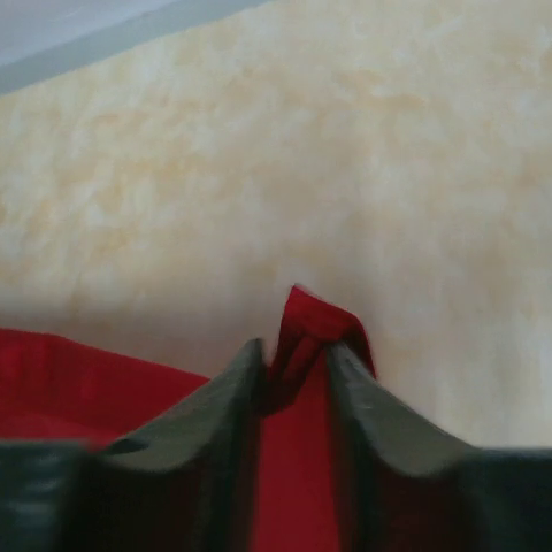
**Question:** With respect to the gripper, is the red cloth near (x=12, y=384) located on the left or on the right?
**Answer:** left

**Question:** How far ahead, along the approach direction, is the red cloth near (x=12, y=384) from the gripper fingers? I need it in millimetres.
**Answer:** 67 millimetres

